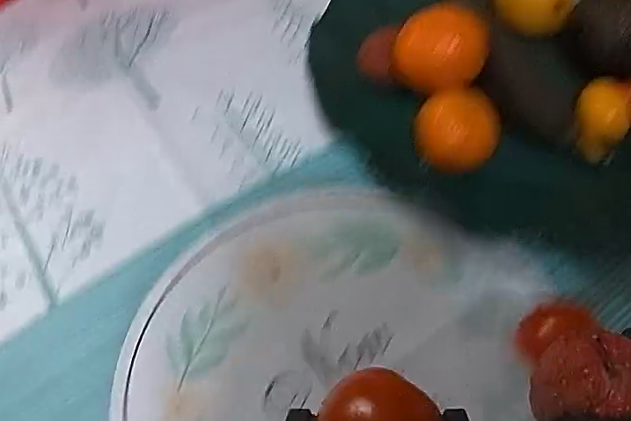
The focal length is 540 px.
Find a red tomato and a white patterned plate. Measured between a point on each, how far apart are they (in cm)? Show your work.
Red tomato: pixel (558, 315), depth ≈ 20.5 cm
White patterned plate: pixel (314, 287), depth ≈ 23.5 cm
Offset in the image plane ≈ 9.9 cm
Depth offset = 23.5 - 20.5 = 3.0 cm
Straight-line distance = √(offset in the image plane² + depth offset²) = √(9.9² + 3.0²) = 10.3 cm
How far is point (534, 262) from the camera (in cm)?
24.4
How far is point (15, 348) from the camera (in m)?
0.215
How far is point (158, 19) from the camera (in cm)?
31.9
